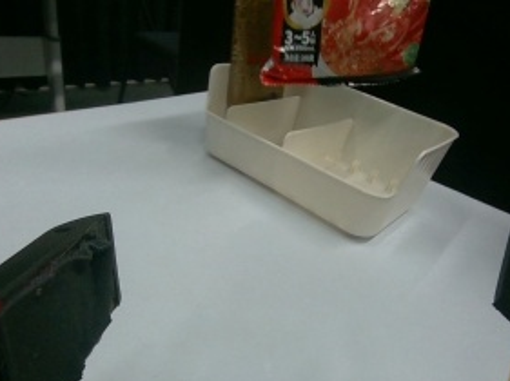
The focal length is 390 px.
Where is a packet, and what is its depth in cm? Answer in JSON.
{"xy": [345, 40], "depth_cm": 33.7}
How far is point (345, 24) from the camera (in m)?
0.332
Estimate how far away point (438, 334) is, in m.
0.276
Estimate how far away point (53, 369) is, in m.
0.067
